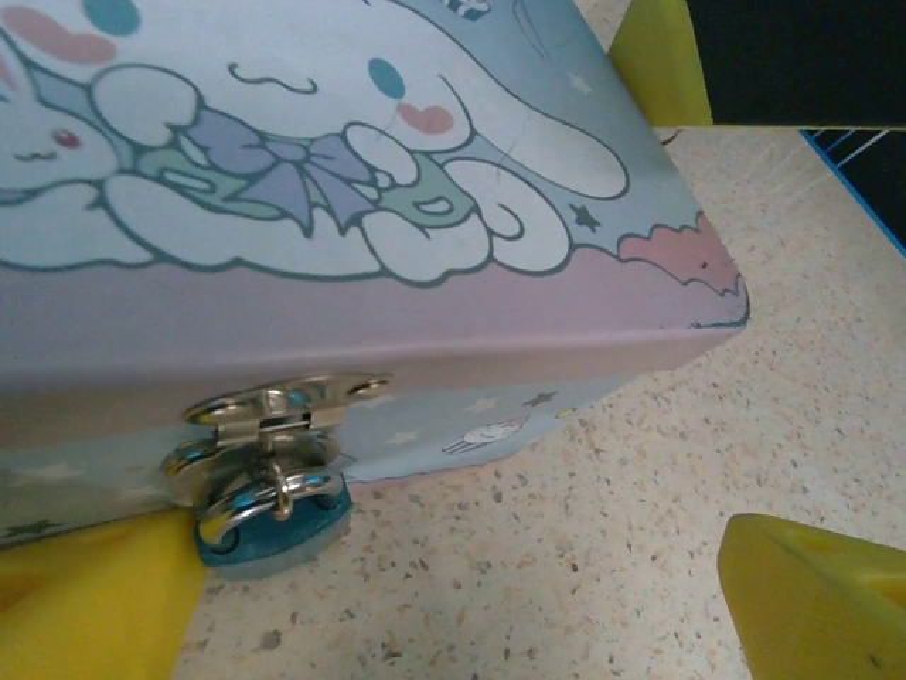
For alignment with the pastel cartoon tin seen at [356, 170], the direction of travel is left.
To line up on the pastel cartoon tin seen at [356, 170], the camera view shows the gripper should go up.
